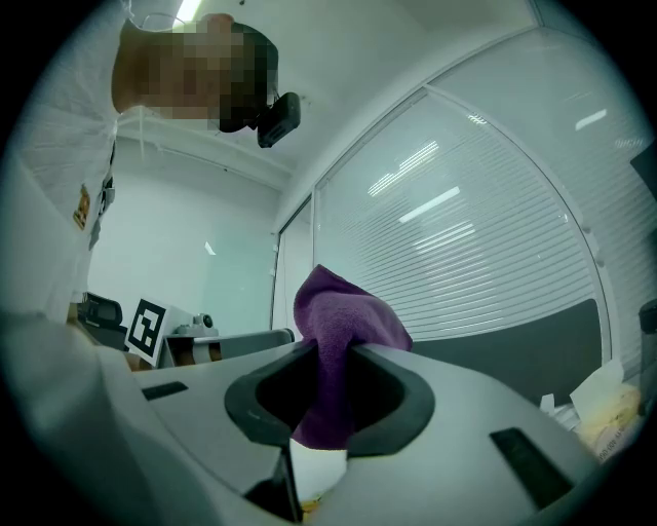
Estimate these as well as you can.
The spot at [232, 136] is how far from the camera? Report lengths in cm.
~176.6 centimeters.
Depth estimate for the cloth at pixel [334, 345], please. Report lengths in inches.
~3.7 inches.
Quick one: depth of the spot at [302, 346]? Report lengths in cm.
~9.1 centimeters.
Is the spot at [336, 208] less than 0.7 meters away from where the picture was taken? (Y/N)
N.
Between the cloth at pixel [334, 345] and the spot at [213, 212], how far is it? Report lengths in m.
~2.426 meters.
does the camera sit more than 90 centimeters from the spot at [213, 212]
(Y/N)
Y.
